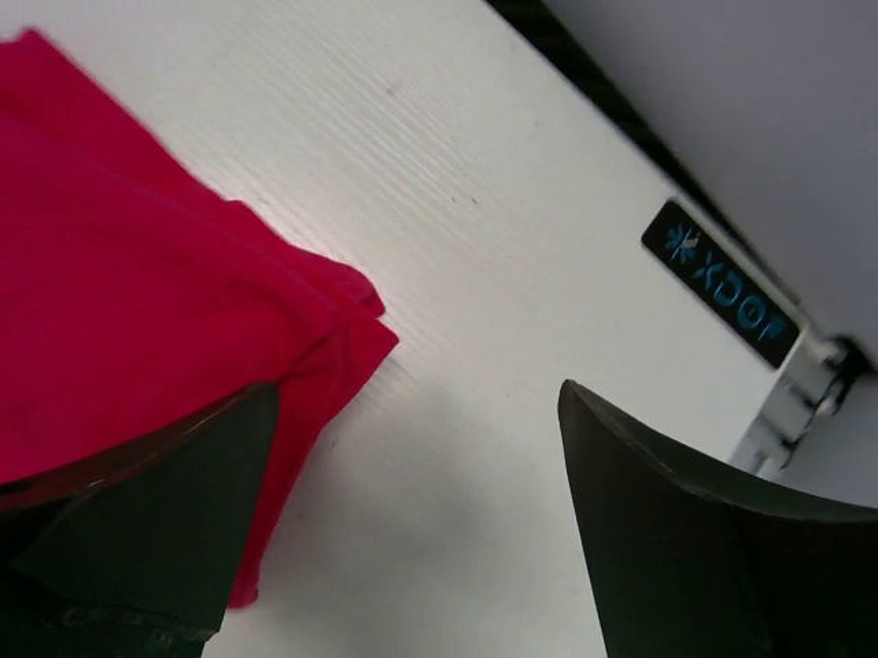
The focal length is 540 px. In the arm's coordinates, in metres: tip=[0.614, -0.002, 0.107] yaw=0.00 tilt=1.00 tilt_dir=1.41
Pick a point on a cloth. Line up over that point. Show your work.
Cloth: at (154, 300)
Where the gripper would land: (372, 392)
Offset right in the image ≈ -0.083 m
Offset up in the image ≈ 0.032 m
Image right, in the arm's axes = (cos(yaw), sin(yaw)) = (cos(0.00), sin(0.00)) = (1.000, 0.000)
Image up, in the arm's axes = (-sin(yaw), cos(yaw)) = (0.000, 1.000)
Move = offset right · image right + offset up · image up = -0.083 · (1.000, 0.000) + 0.032 · (0.000, 1.000) = (-0.083, 0.032) m
Target = tip + move = (0.614, -0.002) + (-0.083, 0.032) = (0.531, 0.030) m
Length of the move = √((-0.083)² + 0.032²) = 0.089 m
Lined up already (within 0.02 m)? 0.089 ≥ 0.02, so no
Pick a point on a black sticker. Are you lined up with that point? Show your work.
Black sticker: at (675, 239)
Where the gripper would land: (372, 392)
Offset right in the image ≈ 0.160 m
Offset up in the image ≈ 0.082 m
Image right, in the arm's axes = (cos(yaw), sin(yaw)) = (cos(0.00), sin(0.00)) = (1.000, 0.000)
Image up, in the arm's axes = (-sin(yaw), cos(yaw)) = (0.000, 1.000)
Move = offset right · image right + offset up · image up = 0.160 · (1.000, 0.000) + 0.082 · (0.000, 1.000) = (0.160, 0.082) m
Target = tip + move = (0.614, -0.002) + (0.160, 0.082) = (0.774, 0.080) m
Length of the move = √(0.160² + 0.082²) = 0.180 m
Lined up (within 0.02 m)? 0.180 ≥ 0.02, so no
